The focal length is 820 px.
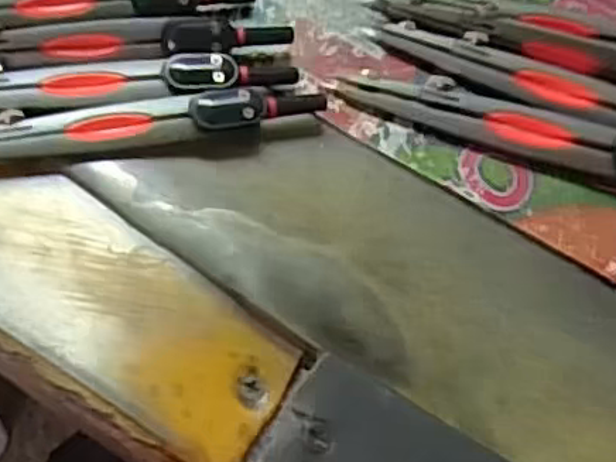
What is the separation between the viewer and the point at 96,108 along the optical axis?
245mm

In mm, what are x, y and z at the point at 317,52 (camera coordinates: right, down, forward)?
(1, -61, 285)

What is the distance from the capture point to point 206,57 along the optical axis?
26.0 centimetres

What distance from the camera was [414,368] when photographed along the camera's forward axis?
0.242 m

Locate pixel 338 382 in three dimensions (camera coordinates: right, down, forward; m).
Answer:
(0.006, 0.039, 0.225)

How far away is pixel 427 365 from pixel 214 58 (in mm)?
112

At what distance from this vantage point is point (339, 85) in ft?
0.914

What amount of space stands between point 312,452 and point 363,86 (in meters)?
0.122

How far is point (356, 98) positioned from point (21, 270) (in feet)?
0.405

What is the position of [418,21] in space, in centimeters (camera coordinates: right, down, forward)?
(3.5, -7.2, 29.2)

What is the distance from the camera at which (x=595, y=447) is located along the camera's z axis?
24.8 centimetres

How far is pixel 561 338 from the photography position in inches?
10.15

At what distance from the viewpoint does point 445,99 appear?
0.277 meters

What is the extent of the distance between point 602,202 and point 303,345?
0.361ft

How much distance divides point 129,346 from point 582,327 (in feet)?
0.430

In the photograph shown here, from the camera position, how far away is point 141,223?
0.780ft

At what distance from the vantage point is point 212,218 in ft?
0.801
